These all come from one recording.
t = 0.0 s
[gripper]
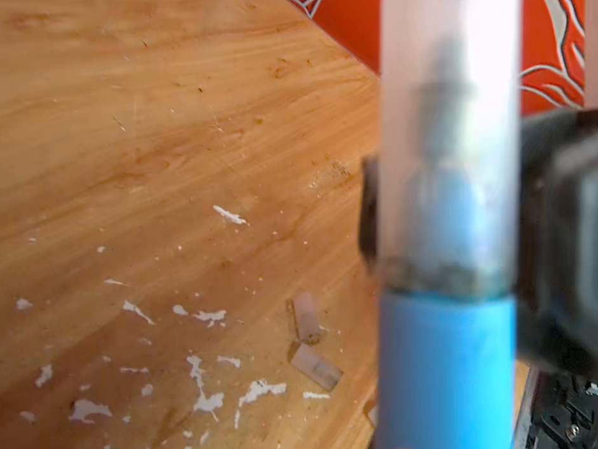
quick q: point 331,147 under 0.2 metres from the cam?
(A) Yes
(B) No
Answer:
B
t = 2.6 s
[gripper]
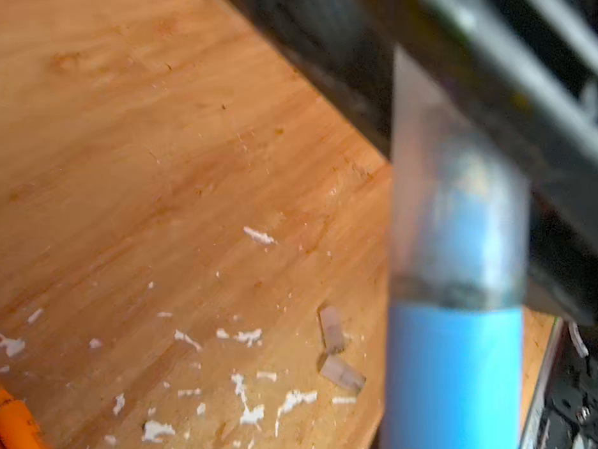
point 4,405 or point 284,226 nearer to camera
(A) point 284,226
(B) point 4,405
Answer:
B
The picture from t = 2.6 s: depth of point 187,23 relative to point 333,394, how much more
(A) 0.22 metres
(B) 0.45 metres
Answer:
A
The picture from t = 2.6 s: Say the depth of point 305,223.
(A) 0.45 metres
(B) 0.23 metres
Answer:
A
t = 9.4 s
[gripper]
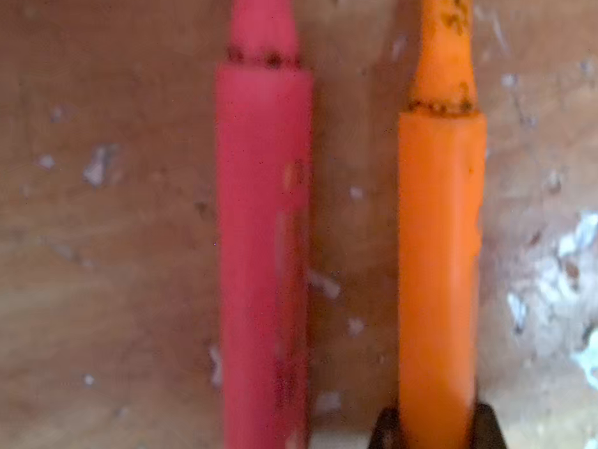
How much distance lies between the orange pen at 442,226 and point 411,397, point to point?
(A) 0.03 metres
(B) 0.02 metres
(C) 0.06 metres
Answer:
A
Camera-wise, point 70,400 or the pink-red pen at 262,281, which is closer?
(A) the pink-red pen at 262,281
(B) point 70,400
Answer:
A
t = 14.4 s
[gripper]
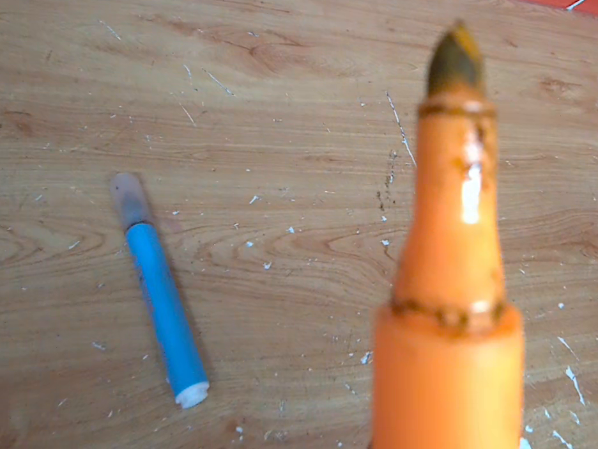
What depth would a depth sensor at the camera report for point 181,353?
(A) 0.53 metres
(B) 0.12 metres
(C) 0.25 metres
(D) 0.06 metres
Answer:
C
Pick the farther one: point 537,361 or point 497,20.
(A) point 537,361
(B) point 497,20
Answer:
B
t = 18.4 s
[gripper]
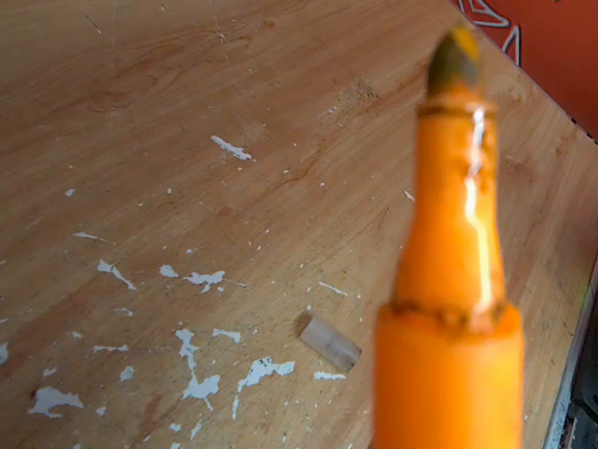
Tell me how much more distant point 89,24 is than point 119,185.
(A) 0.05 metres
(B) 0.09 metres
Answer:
A
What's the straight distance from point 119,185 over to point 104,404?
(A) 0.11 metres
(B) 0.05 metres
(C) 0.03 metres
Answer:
A
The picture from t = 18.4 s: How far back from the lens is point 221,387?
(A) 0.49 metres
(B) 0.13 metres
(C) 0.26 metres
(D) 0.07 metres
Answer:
C
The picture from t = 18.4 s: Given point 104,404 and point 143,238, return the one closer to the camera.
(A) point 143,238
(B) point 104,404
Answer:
B
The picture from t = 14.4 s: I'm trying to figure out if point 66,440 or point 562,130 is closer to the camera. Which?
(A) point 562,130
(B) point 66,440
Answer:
B
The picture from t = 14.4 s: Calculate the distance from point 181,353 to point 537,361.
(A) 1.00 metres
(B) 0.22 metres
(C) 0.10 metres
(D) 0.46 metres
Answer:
B
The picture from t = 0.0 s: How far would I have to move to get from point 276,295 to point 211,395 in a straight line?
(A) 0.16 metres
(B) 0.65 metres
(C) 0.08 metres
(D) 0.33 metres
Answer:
C
